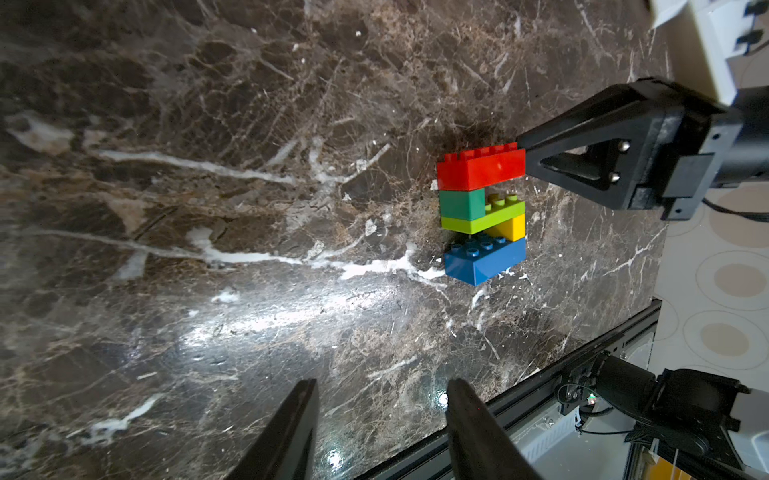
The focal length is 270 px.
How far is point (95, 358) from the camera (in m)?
0.123
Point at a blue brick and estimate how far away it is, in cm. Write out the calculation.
Position in the image: (476, 261)
Opposite edges: (446, 273), (524, 238)
Size in pixels = sqrt((524 - 446)^2 + (273 - 238)^2) = 85 px
Real size: about 7.0 cm
Distance = focal length * real size / size in pixels = 270 * 7.0 / 85 = 22.2 cm
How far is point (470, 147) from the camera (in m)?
0.222
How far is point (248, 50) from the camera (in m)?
0.133
